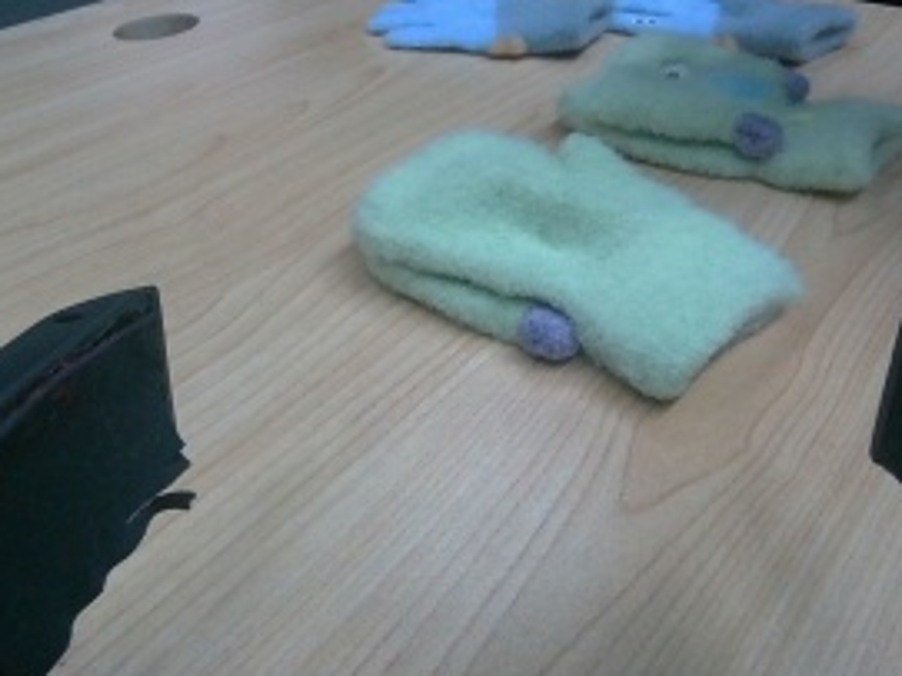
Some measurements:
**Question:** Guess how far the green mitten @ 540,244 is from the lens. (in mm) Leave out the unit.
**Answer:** 195

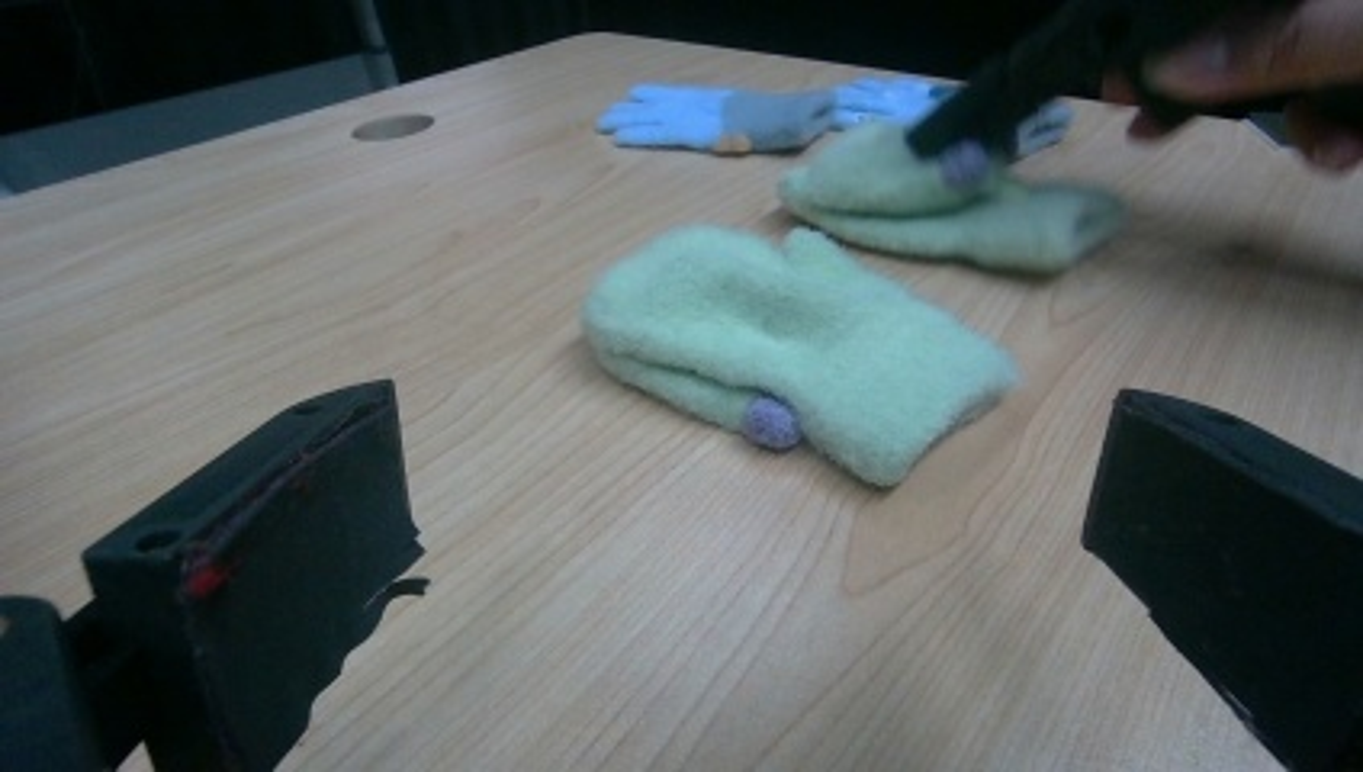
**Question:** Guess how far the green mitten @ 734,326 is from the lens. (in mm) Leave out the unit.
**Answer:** 199

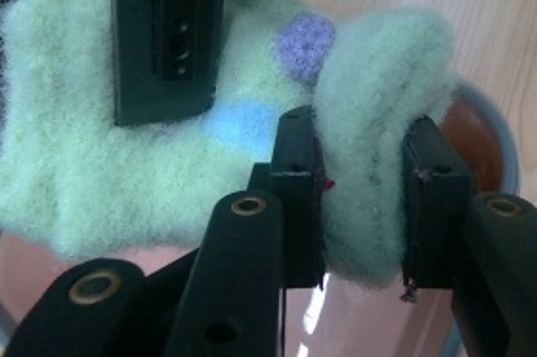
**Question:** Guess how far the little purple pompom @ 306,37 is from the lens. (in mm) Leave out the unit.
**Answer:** 92

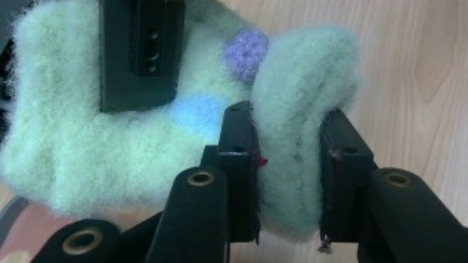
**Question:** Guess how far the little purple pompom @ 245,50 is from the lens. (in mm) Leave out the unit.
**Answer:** 90

